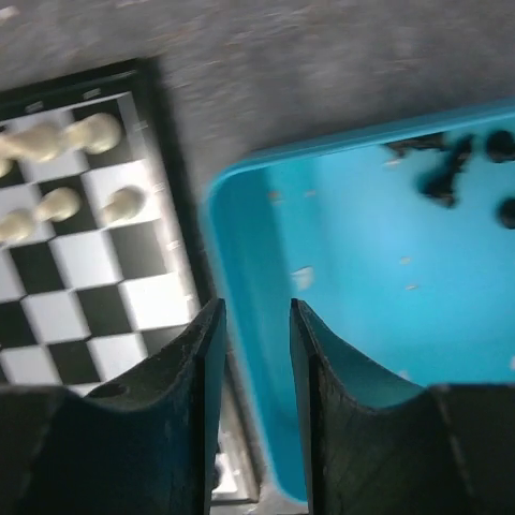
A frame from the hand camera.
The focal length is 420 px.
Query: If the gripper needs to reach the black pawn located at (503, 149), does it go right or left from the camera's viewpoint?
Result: right
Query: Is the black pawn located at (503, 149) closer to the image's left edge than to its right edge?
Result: no
